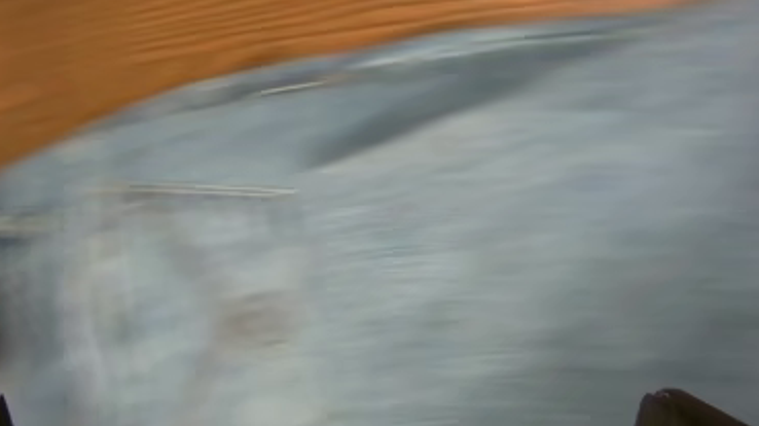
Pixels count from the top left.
1. Suppose a fan blew on the pocket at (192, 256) from the side that faces the centre of the picture. Which way would it get pushed, right or left?
left
2. Which half of the picture would contain the pocket, right or left, after a flip that keeps the top and bottom edges where they are?
right
